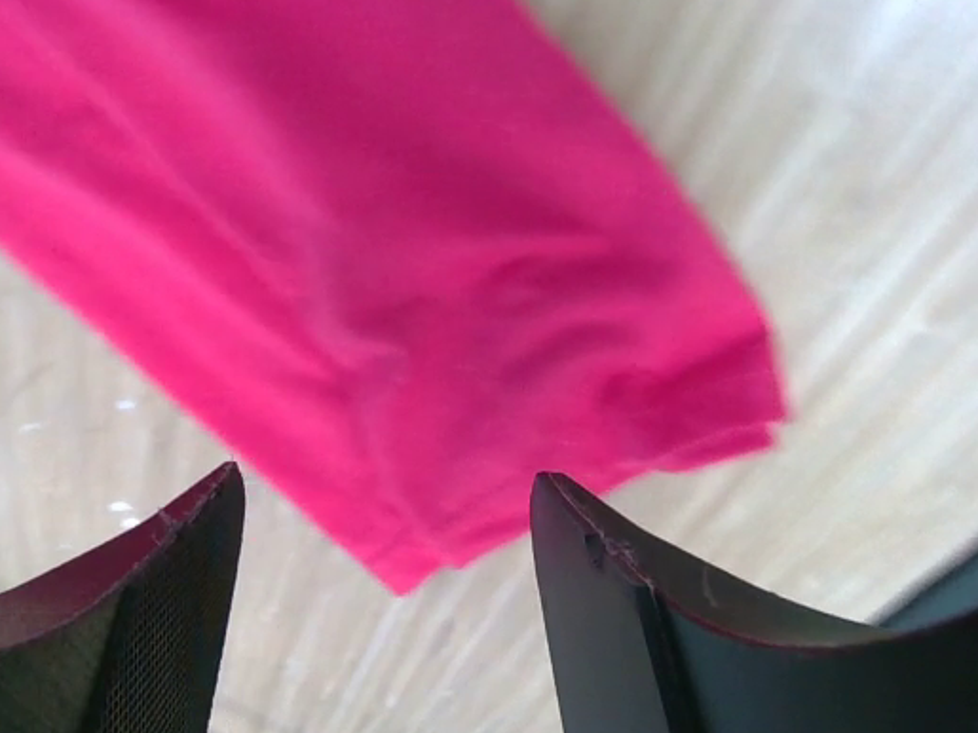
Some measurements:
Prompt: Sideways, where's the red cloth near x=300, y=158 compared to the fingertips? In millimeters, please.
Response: left 25 millimeters

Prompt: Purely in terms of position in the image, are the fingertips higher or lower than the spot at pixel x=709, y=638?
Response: higher

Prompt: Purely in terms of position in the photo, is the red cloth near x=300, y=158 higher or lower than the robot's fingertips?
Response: higher

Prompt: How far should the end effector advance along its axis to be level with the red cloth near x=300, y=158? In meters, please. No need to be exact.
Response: 0.10 meters

